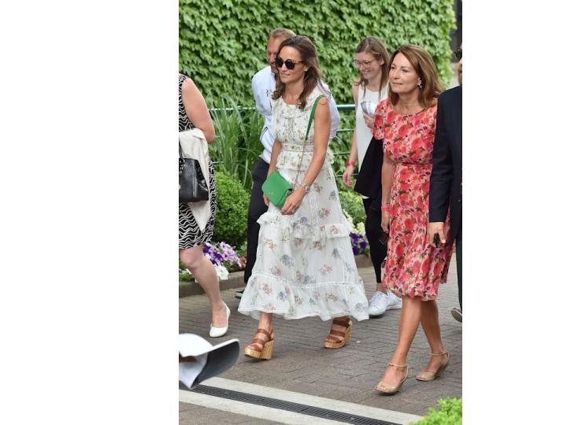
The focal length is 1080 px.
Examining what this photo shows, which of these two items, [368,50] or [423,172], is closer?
[423,172]

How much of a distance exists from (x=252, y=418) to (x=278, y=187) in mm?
1606

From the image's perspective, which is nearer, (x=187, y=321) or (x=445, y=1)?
(x=187, y=321)

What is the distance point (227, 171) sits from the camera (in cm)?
991

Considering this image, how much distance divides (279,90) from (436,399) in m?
2.11

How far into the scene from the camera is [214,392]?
17.8ft

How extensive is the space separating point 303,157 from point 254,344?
1108mm

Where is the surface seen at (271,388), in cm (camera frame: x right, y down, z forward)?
(-6, 90, 554)

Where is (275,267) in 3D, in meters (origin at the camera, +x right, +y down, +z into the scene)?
(-0.05, 0.32, 6.19)

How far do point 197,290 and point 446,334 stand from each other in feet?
7.57

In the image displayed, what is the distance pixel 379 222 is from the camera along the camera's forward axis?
23.1ft

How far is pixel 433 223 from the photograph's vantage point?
4995 mm

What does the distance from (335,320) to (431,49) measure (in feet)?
29.2

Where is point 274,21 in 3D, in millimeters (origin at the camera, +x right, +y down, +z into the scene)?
(-101, -2133, 12057)

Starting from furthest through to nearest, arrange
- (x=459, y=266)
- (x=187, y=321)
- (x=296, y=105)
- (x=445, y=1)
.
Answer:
(x=445, y=1) → (x=187, y=321) → (x=296, y=105) → (x=459, y=266)

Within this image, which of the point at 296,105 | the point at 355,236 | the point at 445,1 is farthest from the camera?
the point at 445,1

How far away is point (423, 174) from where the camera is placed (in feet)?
17.6

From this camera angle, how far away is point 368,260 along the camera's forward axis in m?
10.2

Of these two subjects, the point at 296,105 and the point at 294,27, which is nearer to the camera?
the point at 296,105

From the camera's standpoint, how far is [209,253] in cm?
871

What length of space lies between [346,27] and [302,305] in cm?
734

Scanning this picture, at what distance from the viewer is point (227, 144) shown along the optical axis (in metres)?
10.3

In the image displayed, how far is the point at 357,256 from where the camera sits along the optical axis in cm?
997
